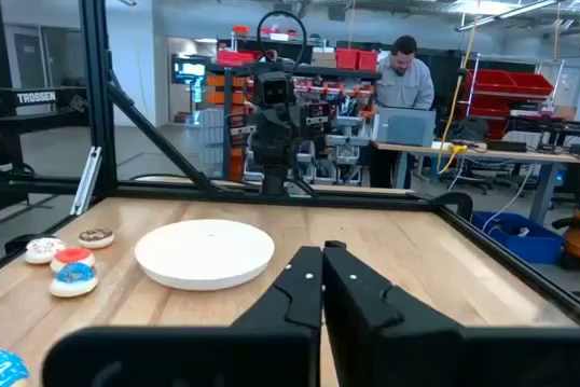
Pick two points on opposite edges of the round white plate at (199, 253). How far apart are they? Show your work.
Actual size ≈ 18.0 cm
Opposite edges: (136, 255), (272, 255)
Size in pixels = 272 - 136 = 136 px
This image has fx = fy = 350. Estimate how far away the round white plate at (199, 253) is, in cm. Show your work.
Depth = focal length × actual size / size in pixels = 350 × 18.0 / 136 = 46.3 cm
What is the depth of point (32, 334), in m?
0.34
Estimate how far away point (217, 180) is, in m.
0.87
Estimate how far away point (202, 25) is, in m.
4.50
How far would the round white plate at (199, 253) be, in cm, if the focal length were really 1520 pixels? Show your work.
Depth = focal length × actual size / size in pixels = 1520 × 18.0 / 136 = 201.2 cm
